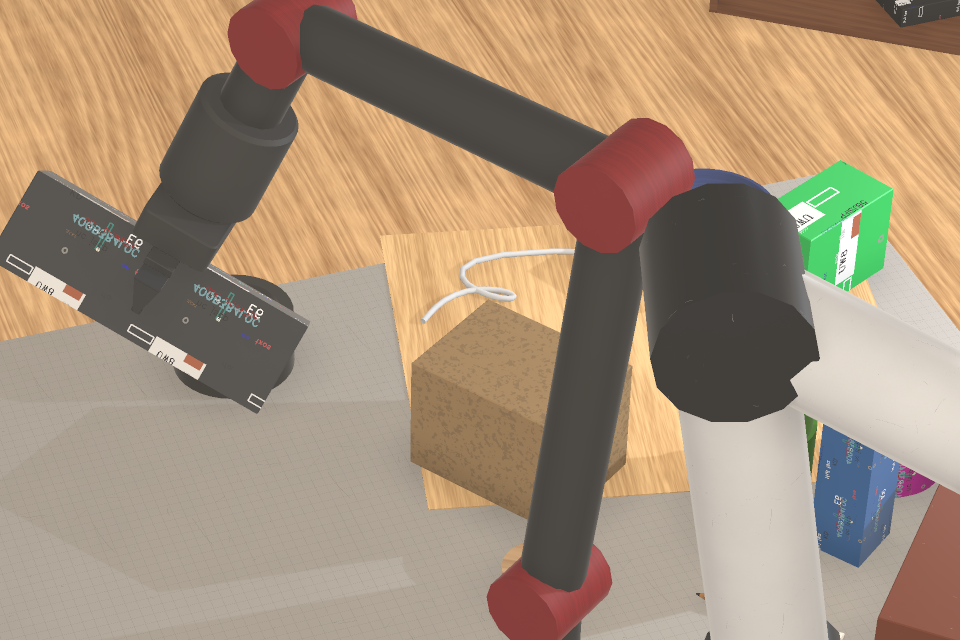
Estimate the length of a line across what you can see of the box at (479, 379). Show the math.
Physical span ≈ 14.1 cm
Edges: (461, 486), (493, 302)
Span in pixels = sqrt((493 - 461)^2 + (486 - 302)^2) = 187 px
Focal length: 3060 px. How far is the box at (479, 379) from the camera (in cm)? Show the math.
Depth = focal length * physical span / span in pixels = 3060 * 14.1 / 187 = 230.7 cm
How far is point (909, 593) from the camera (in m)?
2.12
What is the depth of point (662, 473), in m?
2.31
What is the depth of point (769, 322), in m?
1.60
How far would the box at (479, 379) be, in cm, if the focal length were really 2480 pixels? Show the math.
Depth = focal length * physical span / span in pixels = 2480 * 14.1 / 187 = 187.0 cm
